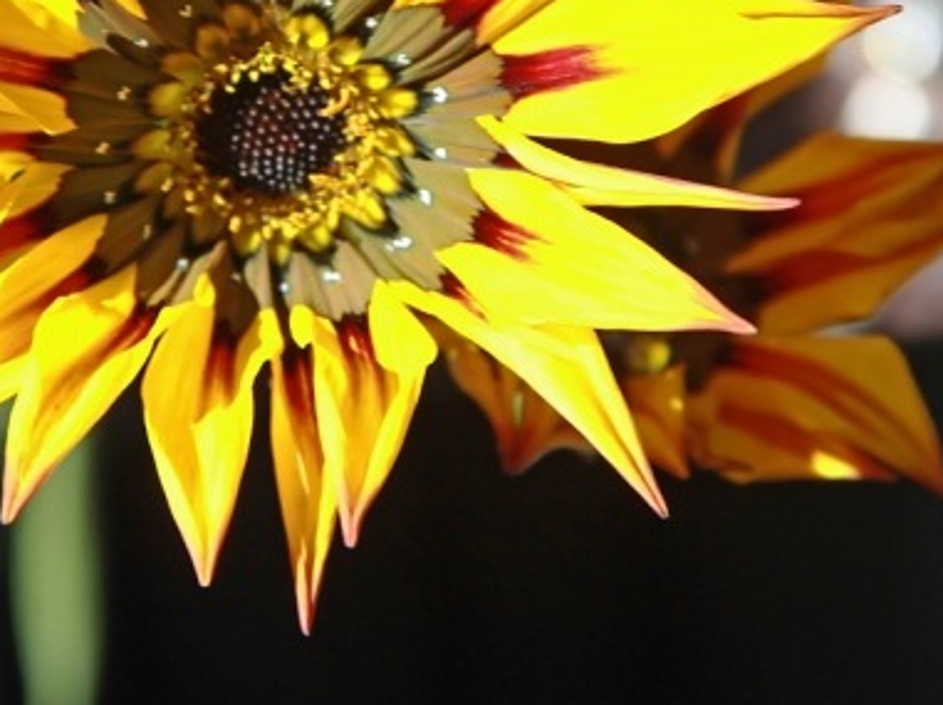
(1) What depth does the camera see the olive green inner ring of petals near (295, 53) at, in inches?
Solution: 7.6 in or so.
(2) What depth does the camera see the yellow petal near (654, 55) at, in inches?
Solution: 6.4 in or so.
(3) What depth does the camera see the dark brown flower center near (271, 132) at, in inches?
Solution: 7.5 in or so.
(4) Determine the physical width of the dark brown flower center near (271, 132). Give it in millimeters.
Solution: About 9 mm, judging by the image.
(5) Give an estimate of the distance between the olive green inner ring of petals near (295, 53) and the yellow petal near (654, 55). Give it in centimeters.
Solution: Roughly 3.6 cm in a straight line.
